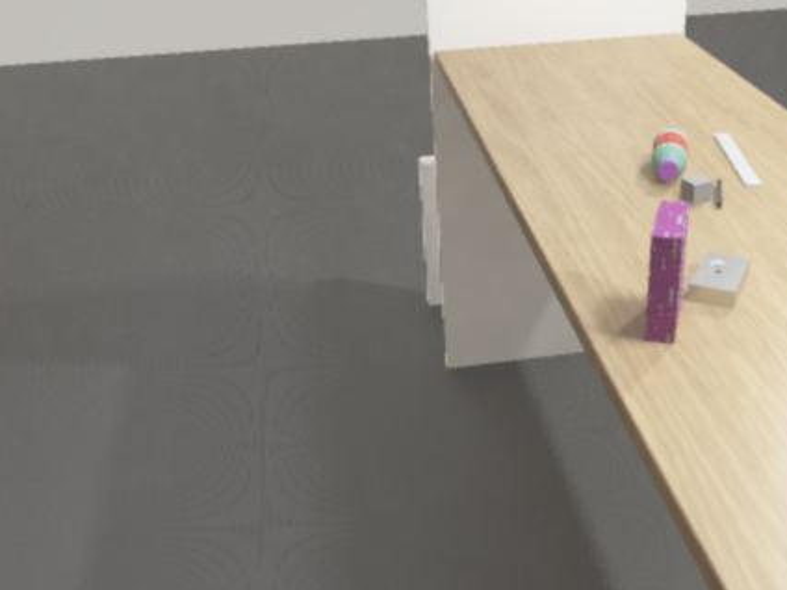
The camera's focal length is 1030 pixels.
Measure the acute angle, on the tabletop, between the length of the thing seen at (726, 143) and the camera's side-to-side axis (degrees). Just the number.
87
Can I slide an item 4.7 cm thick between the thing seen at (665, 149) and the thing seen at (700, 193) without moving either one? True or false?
false
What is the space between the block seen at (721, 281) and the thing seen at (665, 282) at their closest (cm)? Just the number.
1.0
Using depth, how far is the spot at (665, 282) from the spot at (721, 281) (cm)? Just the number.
14.4
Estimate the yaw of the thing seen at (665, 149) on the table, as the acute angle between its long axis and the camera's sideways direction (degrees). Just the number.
76
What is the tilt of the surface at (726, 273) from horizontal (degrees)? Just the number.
3
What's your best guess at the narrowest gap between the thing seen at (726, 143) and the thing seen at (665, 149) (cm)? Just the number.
7.0
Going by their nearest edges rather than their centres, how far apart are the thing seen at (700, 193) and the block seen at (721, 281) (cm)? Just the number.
19.8
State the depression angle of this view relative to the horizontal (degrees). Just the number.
28
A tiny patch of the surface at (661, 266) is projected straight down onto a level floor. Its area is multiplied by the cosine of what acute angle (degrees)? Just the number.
90
